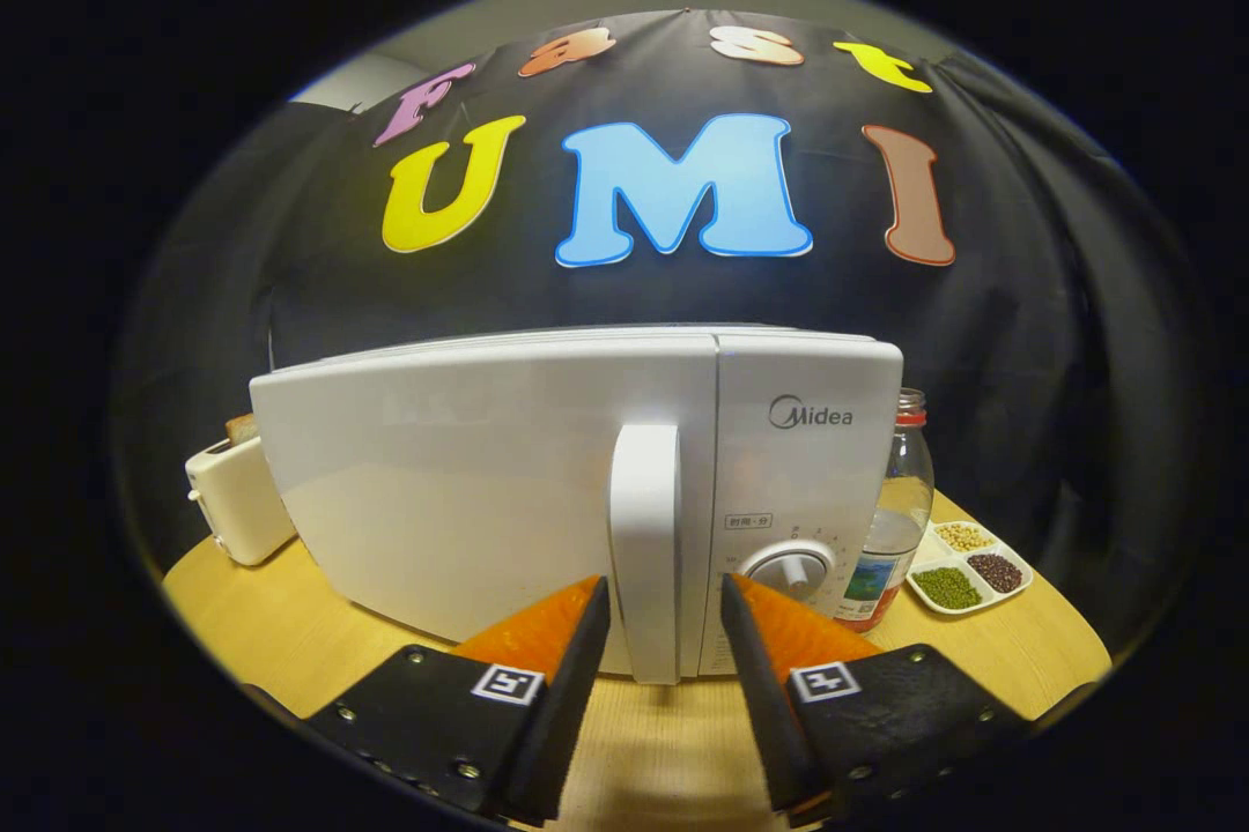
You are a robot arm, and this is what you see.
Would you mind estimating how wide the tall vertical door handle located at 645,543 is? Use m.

0.020 m

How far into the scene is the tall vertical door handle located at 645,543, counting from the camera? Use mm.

108 mm

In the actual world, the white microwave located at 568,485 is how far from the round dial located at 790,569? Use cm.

9.6 cm

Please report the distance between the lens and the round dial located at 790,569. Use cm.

14.0 cm

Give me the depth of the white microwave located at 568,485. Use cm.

13.0 cm

